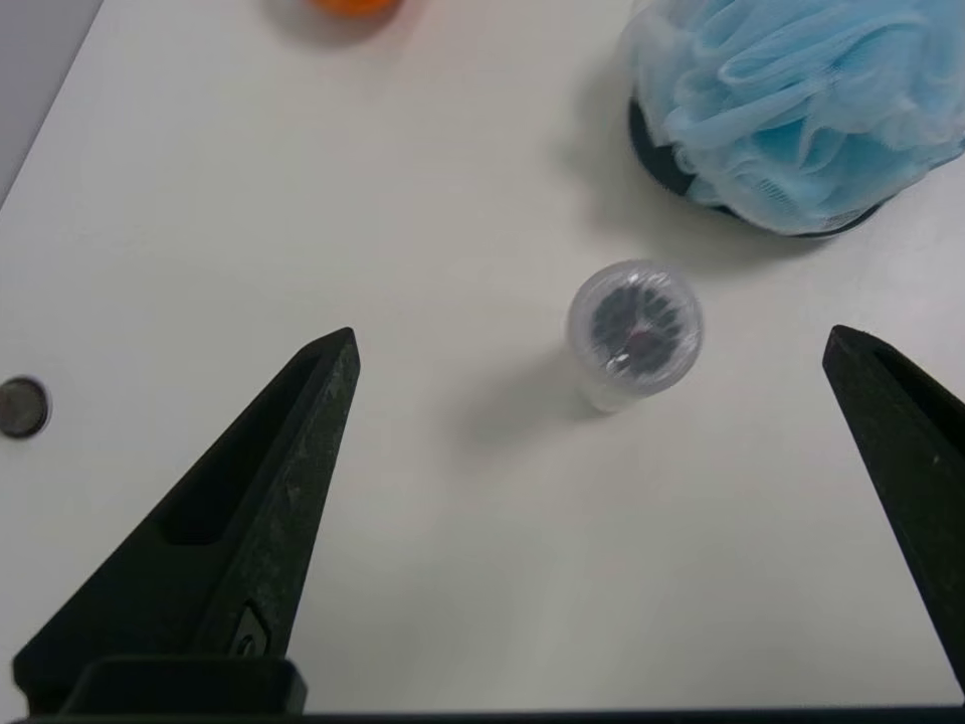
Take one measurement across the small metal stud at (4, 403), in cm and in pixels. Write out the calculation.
Real size ≈ 2.9 cm
Edges: (4, 382), (4, 434)
Size in pixels = 434 - 382 = 52 px
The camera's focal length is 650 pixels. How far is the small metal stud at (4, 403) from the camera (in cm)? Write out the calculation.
Depth = focal length × real size / size in pixels = 650 × 2.9 / 52 = 36.2 cm
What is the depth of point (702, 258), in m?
0.333
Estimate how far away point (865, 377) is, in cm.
11.3
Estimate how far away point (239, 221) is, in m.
0.365
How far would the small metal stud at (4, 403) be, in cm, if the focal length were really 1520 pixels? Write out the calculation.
Depth = focal length × real size / size in pixels = 1520 × 2.9 / 52 = 84.8 cm
